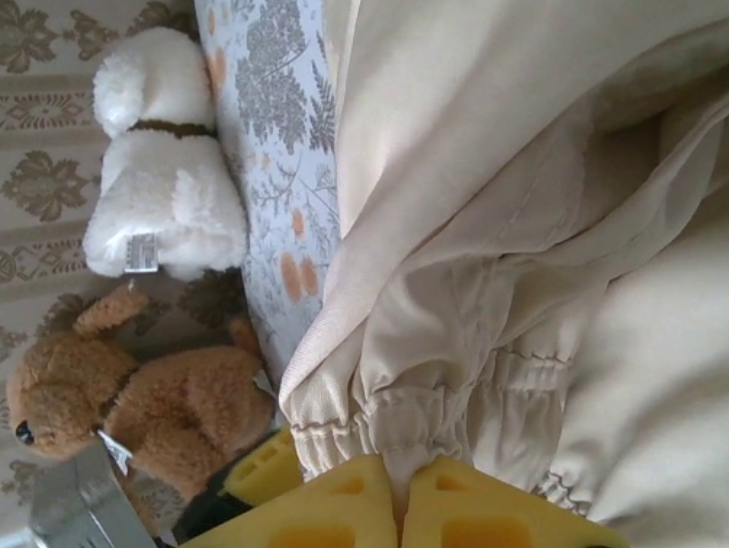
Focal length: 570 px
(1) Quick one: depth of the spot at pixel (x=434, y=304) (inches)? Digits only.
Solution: 3.7
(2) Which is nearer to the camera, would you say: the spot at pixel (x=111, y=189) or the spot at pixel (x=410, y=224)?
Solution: spot at pixel (x=410, y=224)
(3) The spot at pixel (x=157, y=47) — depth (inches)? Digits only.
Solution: 19.9
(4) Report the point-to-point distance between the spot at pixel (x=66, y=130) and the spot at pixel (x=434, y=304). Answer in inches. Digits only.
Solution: 23.0
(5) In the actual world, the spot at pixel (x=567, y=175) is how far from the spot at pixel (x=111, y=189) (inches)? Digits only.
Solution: 18.0
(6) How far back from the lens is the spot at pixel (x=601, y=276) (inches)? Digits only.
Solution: 4.7
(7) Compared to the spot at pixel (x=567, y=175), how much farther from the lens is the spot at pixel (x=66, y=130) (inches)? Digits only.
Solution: 18.2
